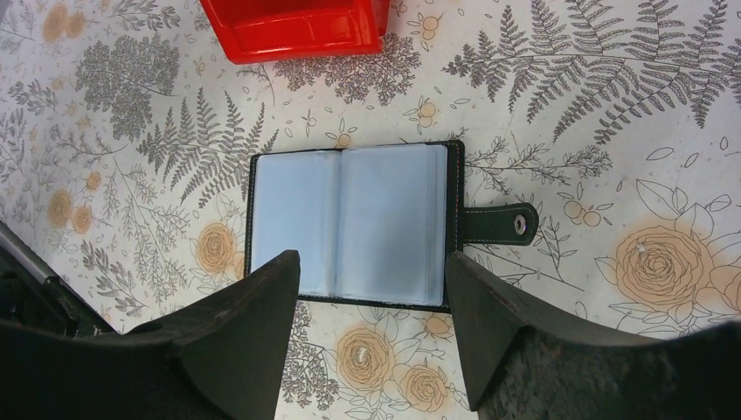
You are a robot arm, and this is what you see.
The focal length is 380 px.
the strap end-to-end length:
4.2 cm
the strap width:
2.1 cm
